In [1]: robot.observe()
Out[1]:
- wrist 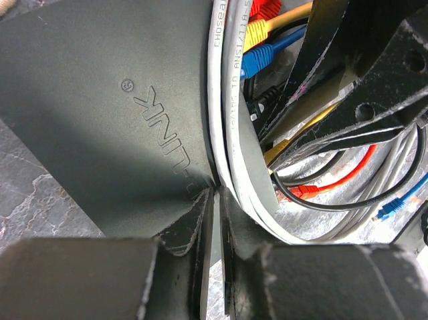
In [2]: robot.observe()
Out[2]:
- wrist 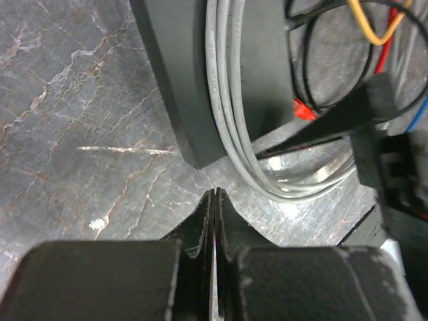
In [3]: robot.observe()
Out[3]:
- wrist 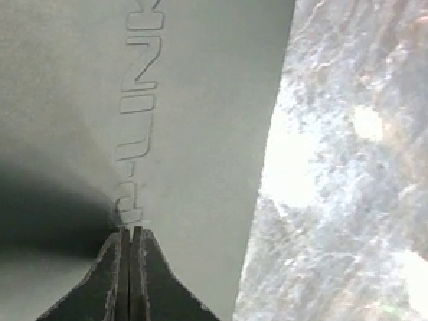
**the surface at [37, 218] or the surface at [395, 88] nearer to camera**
surface at [37, 218]

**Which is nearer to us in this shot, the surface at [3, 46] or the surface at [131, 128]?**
surface at [3, 46]

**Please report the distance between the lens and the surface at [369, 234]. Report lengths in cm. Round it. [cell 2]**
46

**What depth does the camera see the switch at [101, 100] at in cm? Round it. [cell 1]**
11

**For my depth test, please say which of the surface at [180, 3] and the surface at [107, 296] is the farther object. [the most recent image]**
surface at [180, 3]

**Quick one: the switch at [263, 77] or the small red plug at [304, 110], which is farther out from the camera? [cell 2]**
small red plug

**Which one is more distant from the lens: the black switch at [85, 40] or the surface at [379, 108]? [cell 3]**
surface at [379, 108]

